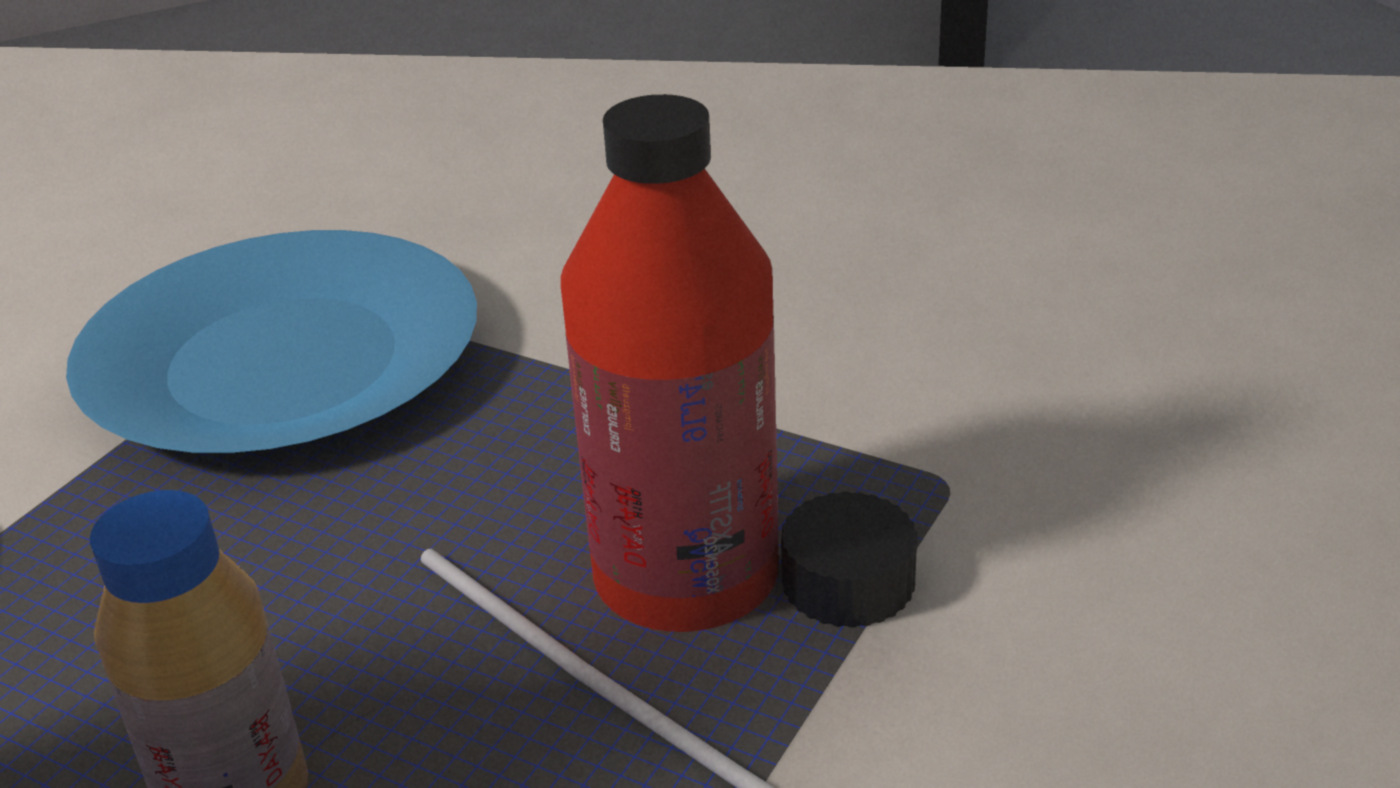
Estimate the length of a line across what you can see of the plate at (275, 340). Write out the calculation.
Real size ≈ 16.2 cm
Endpoints: (67, 382), (475, 300)
Size in pixels = sqrt((475 - 67)^2 + (382 - 300)^2) = 416 px
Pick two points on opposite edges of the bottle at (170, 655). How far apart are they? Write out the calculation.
Real size ≈ 4.2 cm
Endpoints: (106, 673), (268, 628)
Size in pixels = sqrt((268 - 106)^2 + (673 - 628)^2) = 168 px
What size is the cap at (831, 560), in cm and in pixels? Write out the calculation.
Real size ≈ 4.3 cm
Endpoints: (781, 560), (915, 560)
Size in pixels = 915 - 781 = 134 px
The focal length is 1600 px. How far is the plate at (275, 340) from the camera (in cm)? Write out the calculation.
Depth = focal length * real size / size in pixels = 1600 * 16.2 / 416 = 62.3 cm
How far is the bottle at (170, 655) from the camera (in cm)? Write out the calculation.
Depth = focal length * real size / size in pixels = 1600 * 4.2 / 168 = 40.0 cm
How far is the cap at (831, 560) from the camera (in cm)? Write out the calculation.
Depth = focal length * real size / size in pixels = 1600 * 4.3 / 134 = 51.3 cm
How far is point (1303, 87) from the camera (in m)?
0.826
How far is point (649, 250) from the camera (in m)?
0.449
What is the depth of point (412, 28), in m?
3.152
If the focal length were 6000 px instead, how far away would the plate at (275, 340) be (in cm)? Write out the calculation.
Depth = focal length * real size / size in pixels = 6000 * 16.2 / 416 = 233.7 cm
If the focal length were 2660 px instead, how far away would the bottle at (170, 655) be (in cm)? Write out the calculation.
Depth = focal length * real size / size in pixels = 2660 * 4.2 / 168 = 66.5 cm
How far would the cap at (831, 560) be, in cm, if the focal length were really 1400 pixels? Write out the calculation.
Depth = focal length * real size / size in pixels = 1400 * 4.3 / 134 = 44.9 cm
